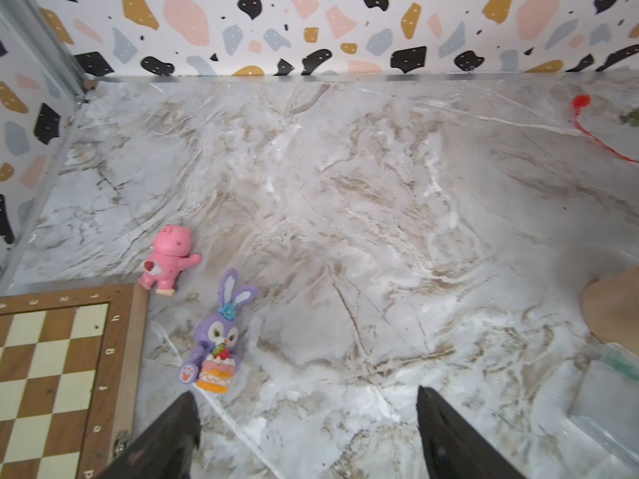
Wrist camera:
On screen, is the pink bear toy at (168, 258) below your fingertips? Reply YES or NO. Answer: NO
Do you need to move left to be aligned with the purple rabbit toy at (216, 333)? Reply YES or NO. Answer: YES
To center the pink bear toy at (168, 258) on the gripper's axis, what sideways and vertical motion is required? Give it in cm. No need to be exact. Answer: left by 14 cm; down by 4 cm
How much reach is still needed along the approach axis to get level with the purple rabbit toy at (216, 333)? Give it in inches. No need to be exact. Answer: 4 in
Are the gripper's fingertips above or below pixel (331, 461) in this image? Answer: above
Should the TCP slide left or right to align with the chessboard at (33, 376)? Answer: left
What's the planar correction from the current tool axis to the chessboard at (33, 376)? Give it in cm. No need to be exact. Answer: left by 22 cm; down by 9 cm
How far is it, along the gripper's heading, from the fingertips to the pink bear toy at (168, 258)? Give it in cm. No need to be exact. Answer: 17 cm
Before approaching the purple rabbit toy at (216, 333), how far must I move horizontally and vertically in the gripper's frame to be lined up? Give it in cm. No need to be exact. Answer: left by 8 cm; down by 7 cm
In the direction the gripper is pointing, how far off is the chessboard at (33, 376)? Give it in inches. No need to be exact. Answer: 3 in
